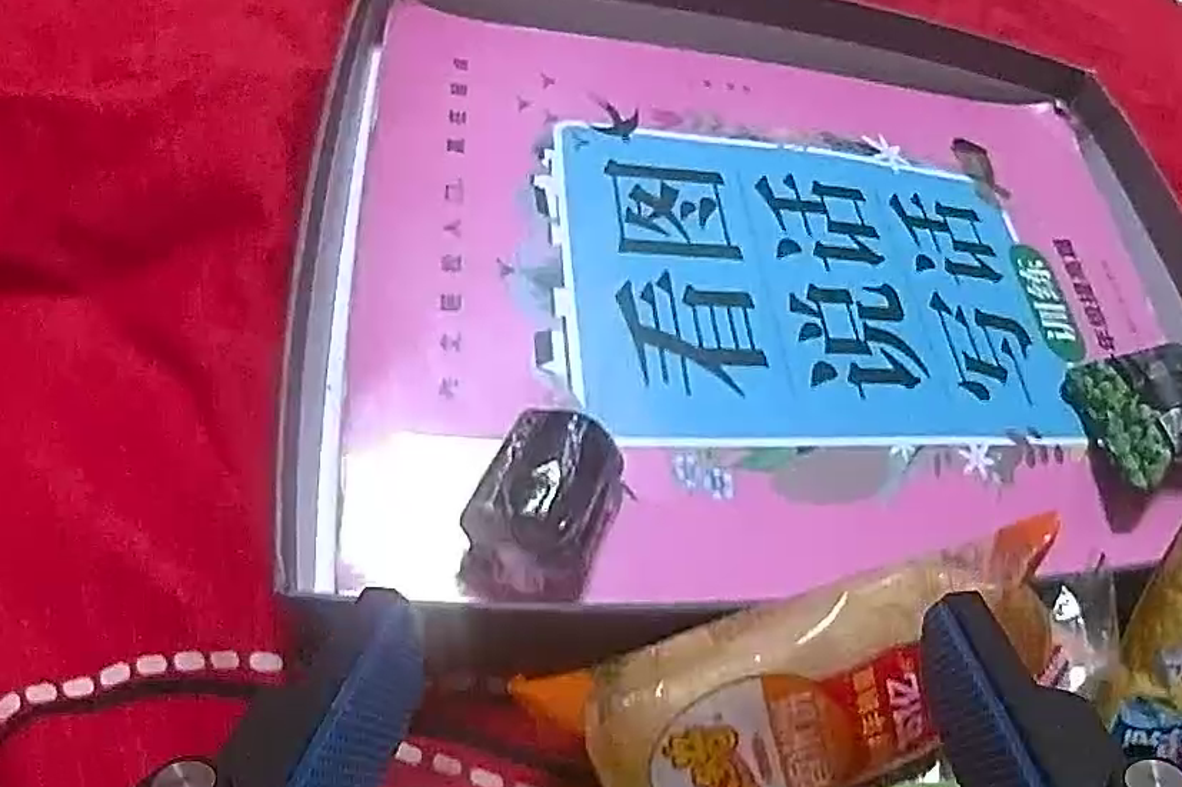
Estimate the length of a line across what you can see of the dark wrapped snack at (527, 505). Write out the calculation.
Real size ~ 2.8 cm
Opposite edges: (476, 484), (604, 538)
Size in pixels = sqrt((604 - 476)**2 + (538 - 484)**2) = 139 px
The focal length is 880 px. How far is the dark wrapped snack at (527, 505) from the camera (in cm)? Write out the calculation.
Depth = focal length * real size / size in pixels = 880 * 2.8 / 139 = 17.7 cm
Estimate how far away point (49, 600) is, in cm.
13.8
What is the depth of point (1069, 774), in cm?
7.7
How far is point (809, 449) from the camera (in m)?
0.23
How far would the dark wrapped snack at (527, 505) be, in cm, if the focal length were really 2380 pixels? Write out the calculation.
Depth = focal length * real size / size in pixels = 2380 * 2.8 / 139 = 47.9 cm
